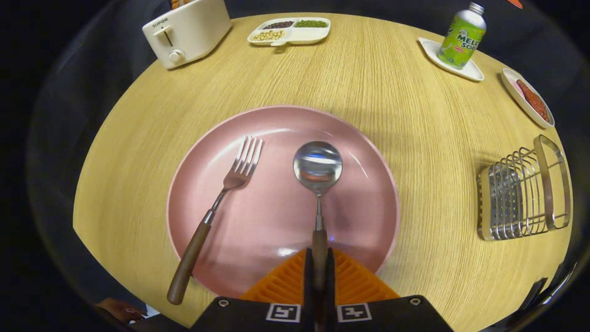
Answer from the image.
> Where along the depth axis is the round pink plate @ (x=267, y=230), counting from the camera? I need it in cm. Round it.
About 17 centimeters.
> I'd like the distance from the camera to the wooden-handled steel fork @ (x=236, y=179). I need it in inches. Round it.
8 inches, roughly.
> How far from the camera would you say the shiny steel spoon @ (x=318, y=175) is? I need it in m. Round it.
Around 0.17 meters.
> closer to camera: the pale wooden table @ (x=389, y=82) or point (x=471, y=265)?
Point (x=471, y=265), I think.
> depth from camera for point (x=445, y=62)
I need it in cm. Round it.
Close to 25 centimeters.
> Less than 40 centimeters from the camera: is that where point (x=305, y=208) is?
Yep
